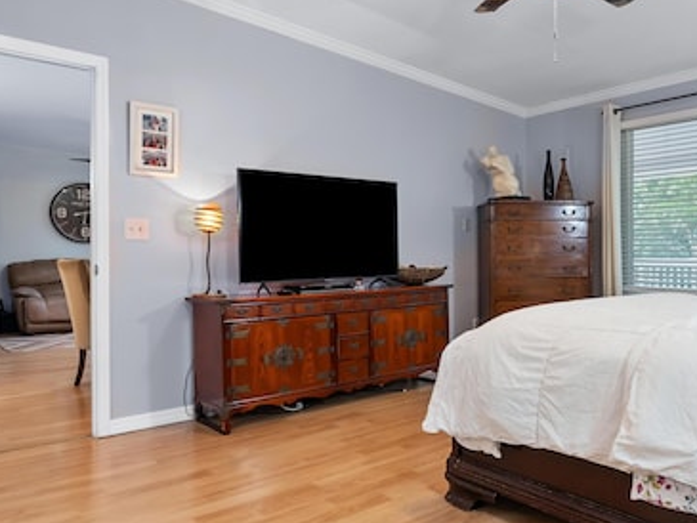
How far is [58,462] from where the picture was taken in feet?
9.83

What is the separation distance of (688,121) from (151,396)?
440 centimetres

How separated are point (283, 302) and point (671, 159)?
340 centimetres

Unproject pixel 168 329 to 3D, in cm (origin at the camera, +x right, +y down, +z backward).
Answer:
(-101, 39, -358)

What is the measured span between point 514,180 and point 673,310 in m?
2.97

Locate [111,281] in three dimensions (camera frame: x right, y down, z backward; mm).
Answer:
(-1245, 109, -3381)

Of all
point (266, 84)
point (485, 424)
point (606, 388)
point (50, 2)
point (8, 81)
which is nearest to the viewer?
point (606, 388)

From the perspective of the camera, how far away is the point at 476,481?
211 centimetres

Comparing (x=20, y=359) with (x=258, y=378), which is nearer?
(x=258, y=378)

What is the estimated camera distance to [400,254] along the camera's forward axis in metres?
4.60

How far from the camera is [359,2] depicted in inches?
139

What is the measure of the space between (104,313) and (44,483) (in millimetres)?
912

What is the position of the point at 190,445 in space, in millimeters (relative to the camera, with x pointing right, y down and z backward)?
(-789, 953, -3154)

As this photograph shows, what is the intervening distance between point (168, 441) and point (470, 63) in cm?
339

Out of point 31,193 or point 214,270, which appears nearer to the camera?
point 214,270

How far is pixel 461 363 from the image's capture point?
2107 mm

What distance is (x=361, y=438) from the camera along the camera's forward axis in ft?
10.1

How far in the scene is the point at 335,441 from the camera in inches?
120

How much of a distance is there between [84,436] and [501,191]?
3499 mm

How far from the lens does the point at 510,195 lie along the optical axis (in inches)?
192

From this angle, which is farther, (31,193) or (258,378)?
(31,193)

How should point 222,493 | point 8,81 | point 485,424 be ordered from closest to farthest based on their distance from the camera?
point 485,424 → point 222,493 → point 8,81

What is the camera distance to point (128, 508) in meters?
2.40
